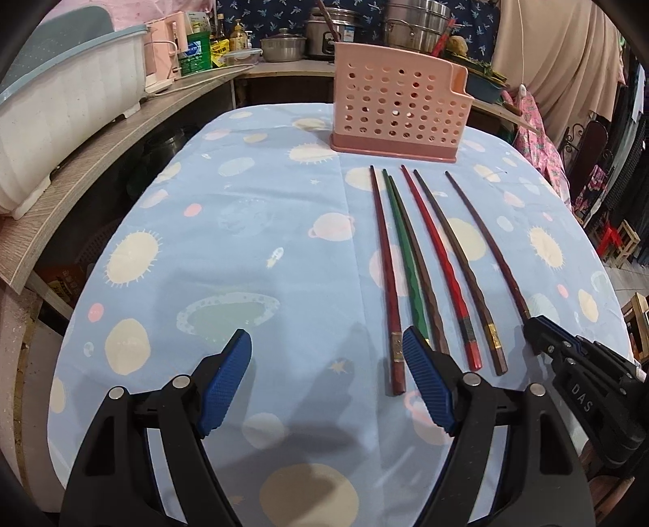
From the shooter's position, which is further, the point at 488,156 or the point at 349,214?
the point at 488,156

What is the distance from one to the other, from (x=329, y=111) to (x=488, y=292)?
1.339 feet

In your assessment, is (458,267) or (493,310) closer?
(493,310)

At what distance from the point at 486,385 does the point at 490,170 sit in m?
0.370

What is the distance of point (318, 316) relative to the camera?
162 mm

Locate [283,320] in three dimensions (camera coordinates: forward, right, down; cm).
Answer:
(16.0, -2.7, 3.8)

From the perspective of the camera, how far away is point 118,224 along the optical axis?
18.66 inches

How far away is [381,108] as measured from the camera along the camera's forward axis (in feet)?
0.830

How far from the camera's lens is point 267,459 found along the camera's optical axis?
0.105m

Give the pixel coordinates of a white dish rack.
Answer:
(61, 106)

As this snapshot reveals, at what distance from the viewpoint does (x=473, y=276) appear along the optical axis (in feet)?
0.594

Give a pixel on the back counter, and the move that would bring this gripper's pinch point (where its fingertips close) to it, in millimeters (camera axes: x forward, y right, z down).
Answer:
[287,68], offset (484, -119, -657)

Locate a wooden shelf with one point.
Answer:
[89,170]

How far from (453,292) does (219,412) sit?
0.172 m

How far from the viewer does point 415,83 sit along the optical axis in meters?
0.224

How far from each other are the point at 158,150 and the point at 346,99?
504mm

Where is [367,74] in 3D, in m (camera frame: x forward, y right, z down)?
(0.220, 0.048, -0.213)

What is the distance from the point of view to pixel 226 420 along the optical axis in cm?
11.6

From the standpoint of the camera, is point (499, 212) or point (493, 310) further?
point (499, 212)

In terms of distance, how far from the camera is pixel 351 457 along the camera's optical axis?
4.24 inches
